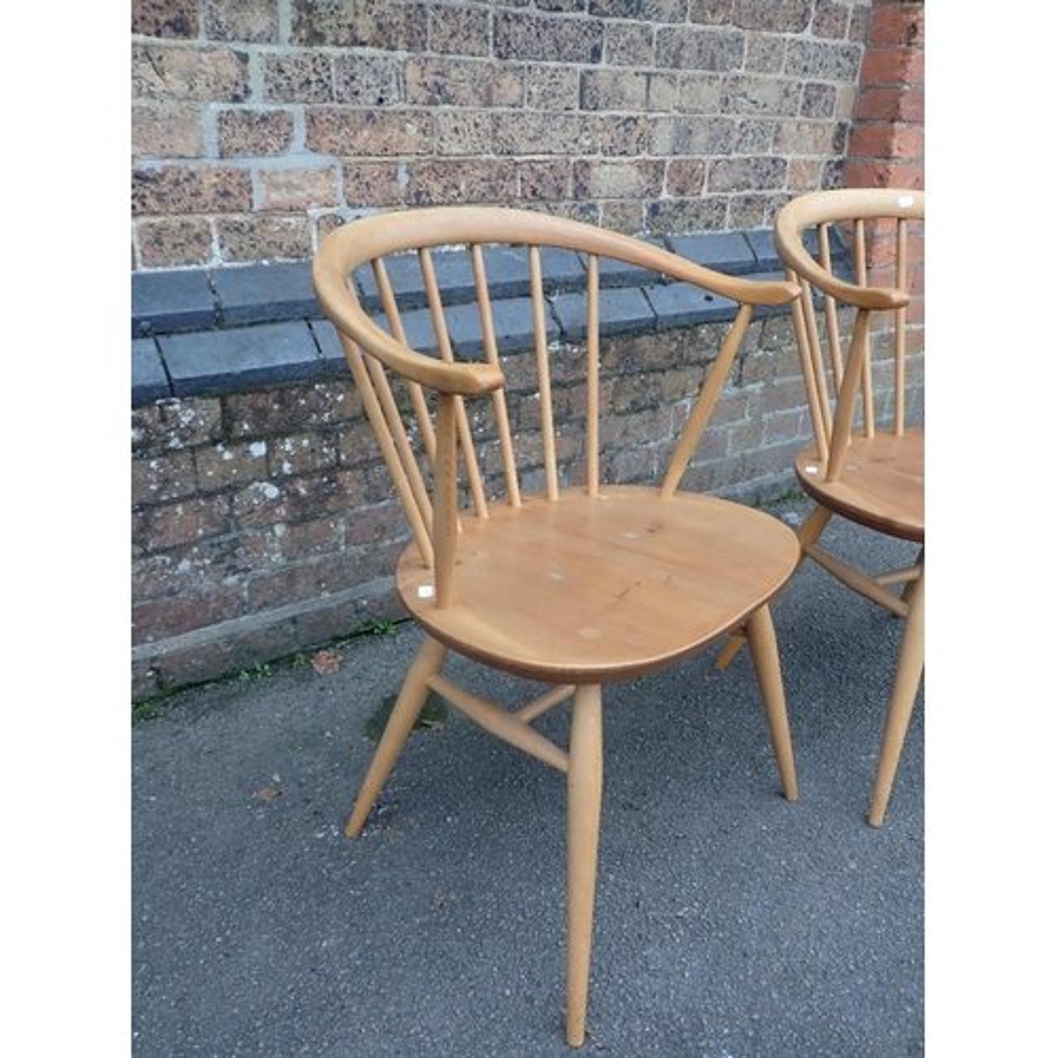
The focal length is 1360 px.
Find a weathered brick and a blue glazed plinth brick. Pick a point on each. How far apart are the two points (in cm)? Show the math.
Weathered brick: at (293, 409), depth ~ 187.5 cm
Blue glazed plinth brick: at (240, 358), depth ~ 179.4 cm
Difference across the image ~ 8.2 cm
Depth difference = 187.5 - 179.4 = 8.1 cm
Straight-line distance = sqrt(difference across the image**2 + depth difference**2) = sqrt(8.2**2 + 8.1**2) = 11.5 cm
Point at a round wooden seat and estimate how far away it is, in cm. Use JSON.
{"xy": [602, 580], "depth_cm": 155.0}
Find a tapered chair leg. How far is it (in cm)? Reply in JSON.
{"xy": [582, 855], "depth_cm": 146.1}
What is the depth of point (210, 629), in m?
1.95
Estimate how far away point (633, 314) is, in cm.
212.5
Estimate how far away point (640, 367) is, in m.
2.20
